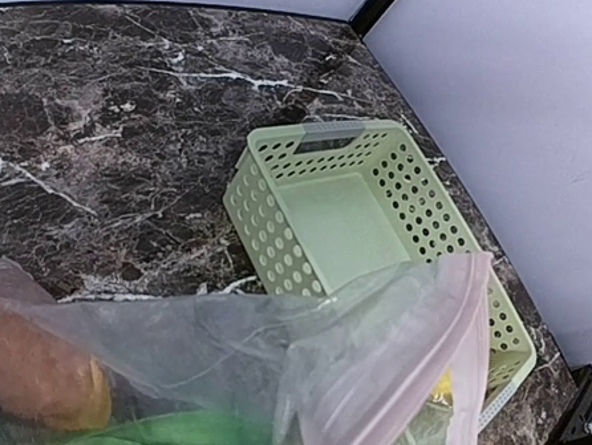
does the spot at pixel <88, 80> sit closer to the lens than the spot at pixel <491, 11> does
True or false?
True
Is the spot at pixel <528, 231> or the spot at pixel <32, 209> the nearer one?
The spot at pixel <32, 209>
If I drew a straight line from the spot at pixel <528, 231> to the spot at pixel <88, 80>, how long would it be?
64.7cm
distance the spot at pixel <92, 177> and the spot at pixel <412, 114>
50.5cm
